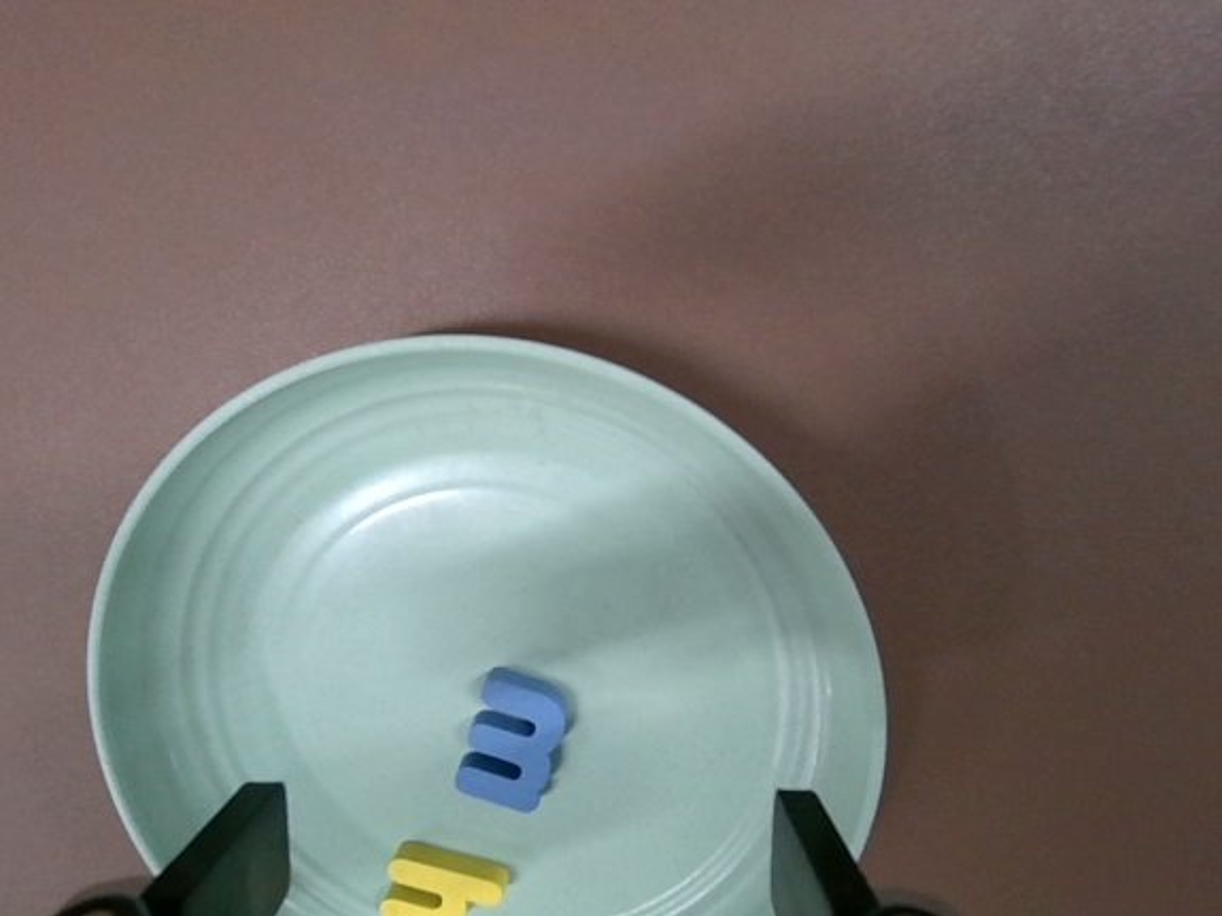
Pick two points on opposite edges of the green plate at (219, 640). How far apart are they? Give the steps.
Real span ≈ 19.5 cm
Opposite edges: (88, 677), (880, 677)
Apparent span = 880 - 88 = 792 px
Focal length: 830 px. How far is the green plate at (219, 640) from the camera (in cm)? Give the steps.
Distance = focal length * real span / apparent span = 830 * 19.5 / 792 = 20.4 cm
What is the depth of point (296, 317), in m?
0.207
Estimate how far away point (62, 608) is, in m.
0.234
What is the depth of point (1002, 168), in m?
0.186
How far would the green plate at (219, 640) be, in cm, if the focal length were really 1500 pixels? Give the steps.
Distance = focal length * real span / apparent span = 1500 * 19.5 / 792 = 36.9 cm
